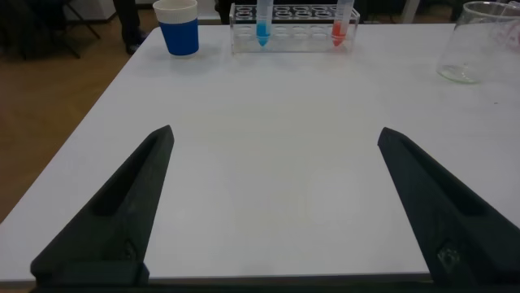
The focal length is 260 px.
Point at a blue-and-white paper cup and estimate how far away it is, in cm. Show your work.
Pixel: (175, 11)
Edges: (161, 29), (197, 27)
Span in the image = √((197 − 161)² + (29 − 27)²) = 36 px
Real span ≈ 6.2 cm
Depth = focal length × real span / span in the image = 260 × 6.2 / 36 = 44.8 cm
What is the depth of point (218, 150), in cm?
32.1
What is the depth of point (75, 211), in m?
0.26
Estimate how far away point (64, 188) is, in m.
0.28
